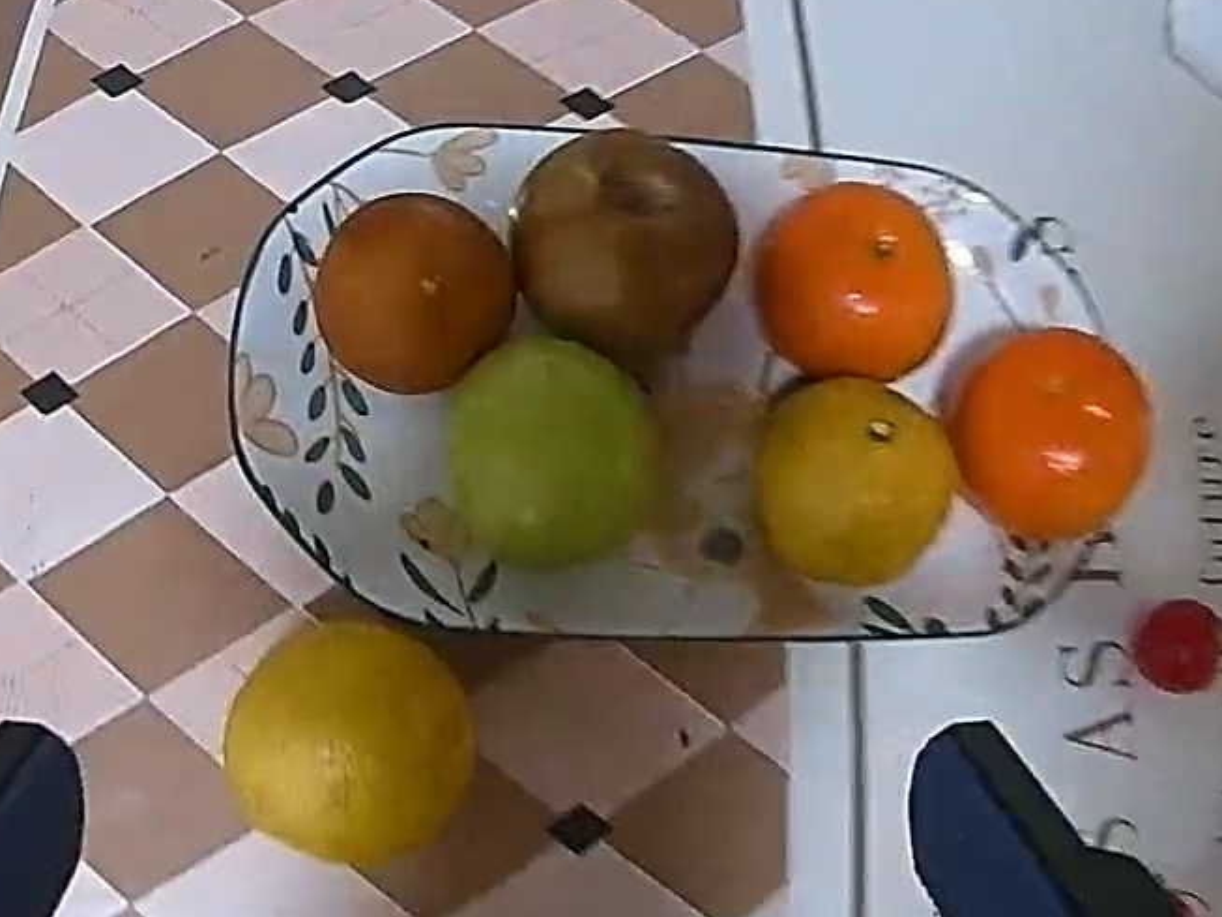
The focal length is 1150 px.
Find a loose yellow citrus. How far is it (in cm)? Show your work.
Location: (350, 740)
Edge pixels: (239, 685), (465, 798)
Size in pixels = sqrt((465 - 239)^2 + (798 - 685)^2) = 253 px
Real size ≈ 6.1 cm
Distance = focal length * real size / size in pixels = 1150 * 6.1 / 253 = 27.7 cm
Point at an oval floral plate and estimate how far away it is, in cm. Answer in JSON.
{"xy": [1043, 590], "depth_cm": 31.2}
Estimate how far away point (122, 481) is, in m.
0.333
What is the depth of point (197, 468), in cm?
33.6
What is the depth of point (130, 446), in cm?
33.7
